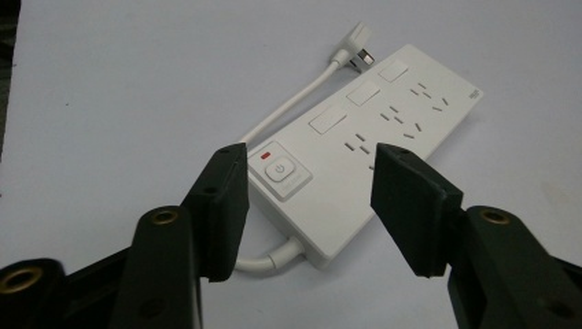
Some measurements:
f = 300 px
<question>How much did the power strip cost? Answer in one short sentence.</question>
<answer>The photo doesn't show what the power strip cost, so I can't tell.</answer>
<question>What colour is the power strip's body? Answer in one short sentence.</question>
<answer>The power strip's body is white.</answer>
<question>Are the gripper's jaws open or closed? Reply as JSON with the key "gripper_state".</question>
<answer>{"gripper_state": "open"}</answer>
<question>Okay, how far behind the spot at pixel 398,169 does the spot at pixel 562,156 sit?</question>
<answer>173 mm</answer>
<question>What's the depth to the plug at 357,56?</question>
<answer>285 mm</answer>
